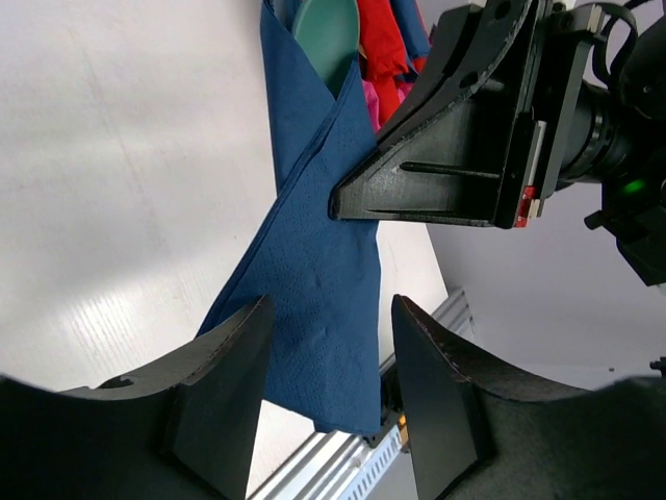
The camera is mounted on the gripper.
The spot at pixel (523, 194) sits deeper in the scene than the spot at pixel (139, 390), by 126 mm.
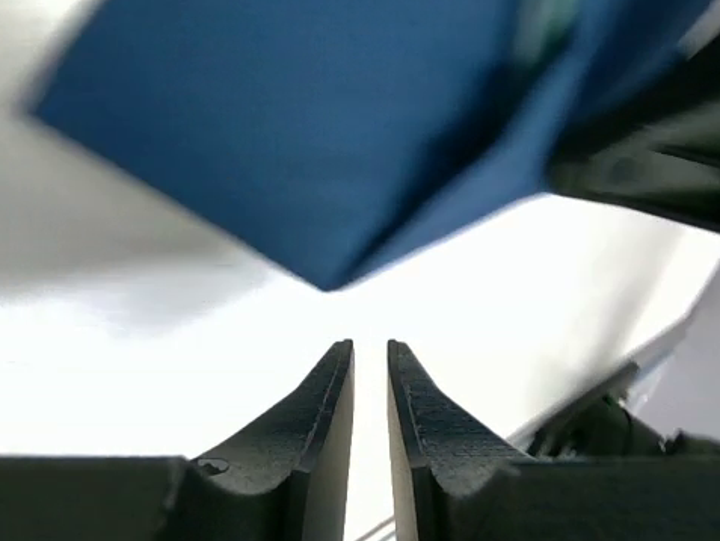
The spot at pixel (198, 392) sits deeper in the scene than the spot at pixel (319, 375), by 45 mm.
